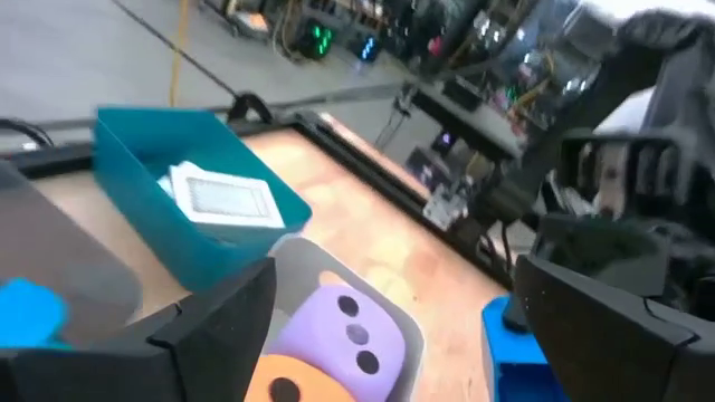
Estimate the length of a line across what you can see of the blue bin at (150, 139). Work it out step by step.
Physical size ≈ 14.1 cm
Edges: (134, 227), (237, 137)
Apparent size = √((237 − 134)² + (227 − 137)²) = 137 px
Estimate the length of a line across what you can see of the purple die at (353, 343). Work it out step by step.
Physical size ≈ 8.0 cm
Edges: (296, 311), (400, 370)
Apparent size = √((400 − 296)² + (370 − 311)²) = 120 px
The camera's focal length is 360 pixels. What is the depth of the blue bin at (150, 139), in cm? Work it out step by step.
Depth = focal length × physical size / apparent size = 360 × 14.1 / 137 = 37.1 cm
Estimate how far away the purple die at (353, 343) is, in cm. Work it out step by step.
Depth = focal length × physical size / apparent size = 360 × 8.0 / 120 = 24.0 cm
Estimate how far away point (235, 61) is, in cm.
327.7
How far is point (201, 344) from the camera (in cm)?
6.7
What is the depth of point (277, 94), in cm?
321.3
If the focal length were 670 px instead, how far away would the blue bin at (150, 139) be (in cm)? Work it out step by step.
Depth = focal length × physical size / apparent size = 670 × 14.1 / 137 = 69.0 cm
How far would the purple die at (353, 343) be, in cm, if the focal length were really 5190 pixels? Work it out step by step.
Depth = focal length × physical size / apparent size = 5190 × 8.0 / 120 = 346.0 cm
